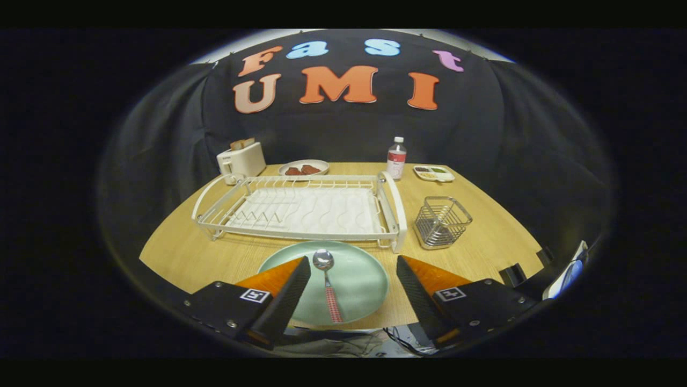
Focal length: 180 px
- more distant of pixel (312, 222) / the spoon @ (327, 282): pixel (312, 222)
- more distant of the white dish rack @ (301, 207) / the pale green plate @ (360, 279): white dish rack
- more distant of pixel (395, 110) / the wooden bench @ (472, 252): pixel (395, 110)
- more distant of pixel (381, 227) / pixel (318, 139): pixel (318, 139)
